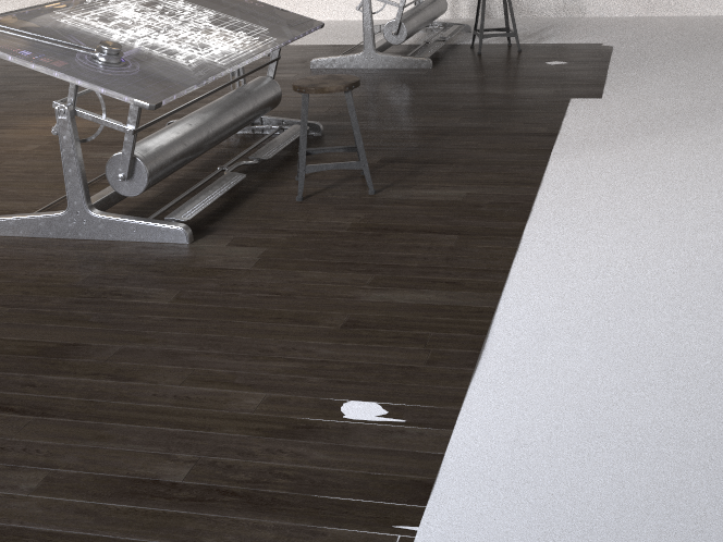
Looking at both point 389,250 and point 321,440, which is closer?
point 321,440

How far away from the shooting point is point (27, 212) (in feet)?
15.0

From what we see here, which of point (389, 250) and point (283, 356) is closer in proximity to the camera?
point (283, 356)

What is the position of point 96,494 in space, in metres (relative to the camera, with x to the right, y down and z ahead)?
(-0.64, 0.54, 2.47)

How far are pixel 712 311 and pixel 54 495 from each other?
6.71 feet

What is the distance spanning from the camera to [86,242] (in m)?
4.15

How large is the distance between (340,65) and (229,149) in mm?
2325

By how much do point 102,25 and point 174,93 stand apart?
2.61 ft

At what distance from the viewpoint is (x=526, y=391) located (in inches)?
108

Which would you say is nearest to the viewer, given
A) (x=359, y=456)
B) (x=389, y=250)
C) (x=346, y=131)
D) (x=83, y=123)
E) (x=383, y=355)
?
(x=359, y=456)

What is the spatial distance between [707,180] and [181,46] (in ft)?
8.22

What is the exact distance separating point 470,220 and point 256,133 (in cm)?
203

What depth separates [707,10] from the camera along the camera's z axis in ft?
29.4

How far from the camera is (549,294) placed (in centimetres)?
334

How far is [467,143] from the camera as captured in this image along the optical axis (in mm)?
5218

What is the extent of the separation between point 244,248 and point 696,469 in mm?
2136

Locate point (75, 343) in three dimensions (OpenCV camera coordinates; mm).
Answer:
(-927, 231, 3254)

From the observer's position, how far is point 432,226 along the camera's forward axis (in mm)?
4036

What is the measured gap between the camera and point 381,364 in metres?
2.96

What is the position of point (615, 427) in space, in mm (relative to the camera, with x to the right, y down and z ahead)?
(672, 412, 2547)

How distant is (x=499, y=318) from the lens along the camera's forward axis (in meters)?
3.20

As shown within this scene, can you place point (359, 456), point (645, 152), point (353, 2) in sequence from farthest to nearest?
point (353, 2) → point (645, 152) → point (359, 456)

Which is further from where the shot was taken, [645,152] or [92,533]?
[645,152]
